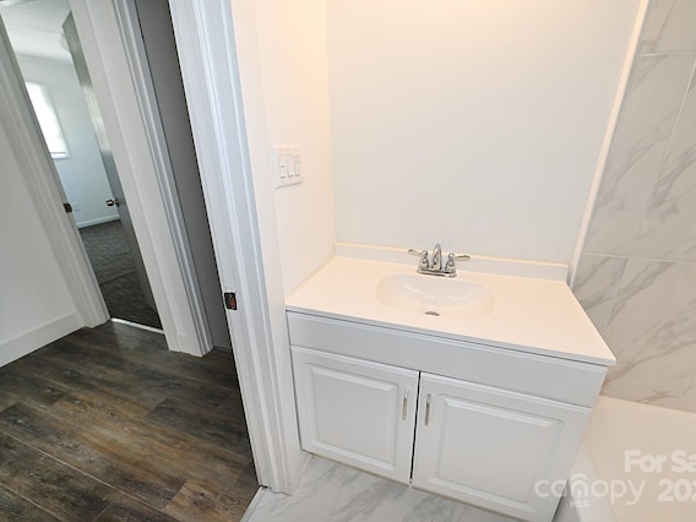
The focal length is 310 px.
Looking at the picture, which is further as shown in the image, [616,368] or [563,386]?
[616,368]

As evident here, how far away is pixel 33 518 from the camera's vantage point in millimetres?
1235

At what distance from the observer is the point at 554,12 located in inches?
39.3

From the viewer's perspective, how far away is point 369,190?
1.41 meters

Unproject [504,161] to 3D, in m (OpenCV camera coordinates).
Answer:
(0.61, -0.39, 1.18)

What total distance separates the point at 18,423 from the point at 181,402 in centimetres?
77

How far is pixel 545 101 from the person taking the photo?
1.08 meters

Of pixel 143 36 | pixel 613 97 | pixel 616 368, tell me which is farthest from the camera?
pixel 143 36

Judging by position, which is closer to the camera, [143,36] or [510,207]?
[510,207]

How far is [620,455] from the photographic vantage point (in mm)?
1157

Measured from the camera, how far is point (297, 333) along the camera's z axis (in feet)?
3.70

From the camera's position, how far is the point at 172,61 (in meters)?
1.55

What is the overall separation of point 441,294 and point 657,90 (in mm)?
963

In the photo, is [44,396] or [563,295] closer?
[563,295]

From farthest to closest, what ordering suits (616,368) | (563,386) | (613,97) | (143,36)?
(143,36) → (616,368) → (613,97) → (563,386)

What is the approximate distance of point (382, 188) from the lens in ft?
4.53

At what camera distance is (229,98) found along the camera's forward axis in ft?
2.49

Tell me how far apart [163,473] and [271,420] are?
2.16 feet

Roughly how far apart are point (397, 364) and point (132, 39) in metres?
1.88

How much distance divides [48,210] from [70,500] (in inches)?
70.1

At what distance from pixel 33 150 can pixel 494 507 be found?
312 centimetres

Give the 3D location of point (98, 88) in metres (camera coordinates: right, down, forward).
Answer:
(-1.24, -0.86, 1.61)

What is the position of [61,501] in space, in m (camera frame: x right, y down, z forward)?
(-1.14, 0.96, 1.29)
